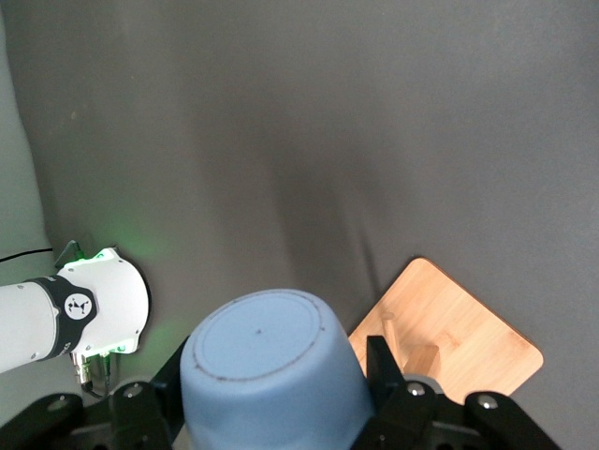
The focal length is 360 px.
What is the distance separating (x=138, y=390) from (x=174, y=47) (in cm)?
58.9

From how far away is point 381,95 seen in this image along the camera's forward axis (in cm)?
42.7

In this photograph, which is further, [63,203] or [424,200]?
[63,203]

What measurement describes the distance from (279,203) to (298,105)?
13.2 cm

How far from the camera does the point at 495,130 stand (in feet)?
1.229

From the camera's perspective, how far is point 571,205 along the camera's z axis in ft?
1.140

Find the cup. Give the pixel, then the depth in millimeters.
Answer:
(268, 370), 104 millimeters

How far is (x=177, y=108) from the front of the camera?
57.2cm

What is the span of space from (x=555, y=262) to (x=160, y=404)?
383 millimetres

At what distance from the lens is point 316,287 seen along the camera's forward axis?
473 mm

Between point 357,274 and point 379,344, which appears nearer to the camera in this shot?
point 379,344

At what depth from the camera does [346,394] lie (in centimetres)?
11.4

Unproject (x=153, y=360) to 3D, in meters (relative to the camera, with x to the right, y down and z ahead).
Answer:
(-0.257, 0.230, 0.620)

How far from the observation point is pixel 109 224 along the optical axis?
0.657 metres

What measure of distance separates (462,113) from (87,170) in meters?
0.649

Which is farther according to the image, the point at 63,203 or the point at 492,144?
the point at 63,203

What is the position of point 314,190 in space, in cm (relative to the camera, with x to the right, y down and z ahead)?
(1.6, -4.6, 47.0)

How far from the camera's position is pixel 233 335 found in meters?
0.121
